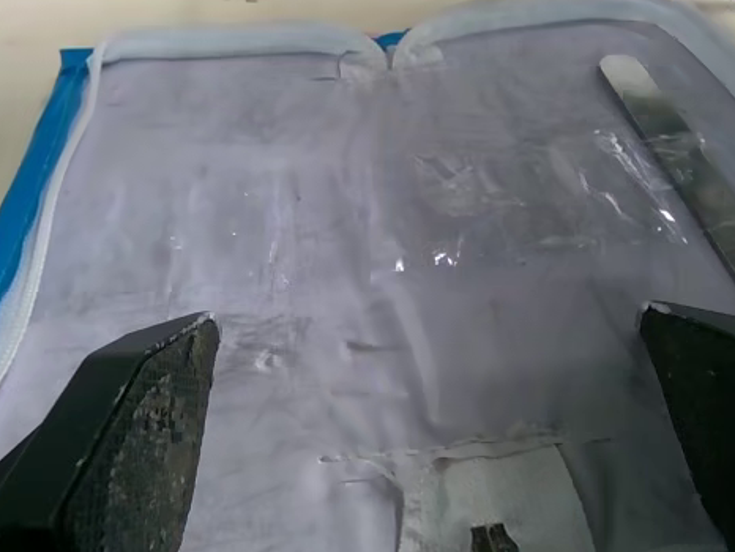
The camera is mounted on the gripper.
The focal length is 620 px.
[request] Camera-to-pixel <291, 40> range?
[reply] about 17.6 cm
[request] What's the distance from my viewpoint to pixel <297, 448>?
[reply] about 9.5 cm
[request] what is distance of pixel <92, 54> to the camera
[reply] about 17.3 cm
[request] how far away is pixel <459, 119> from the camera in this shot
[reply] about 14.8 cm
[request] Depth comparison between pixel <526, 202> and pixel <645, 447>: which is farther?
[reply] pixel <526, 202>
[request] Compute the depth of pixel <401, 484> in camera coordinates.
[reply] about 9.0 cm
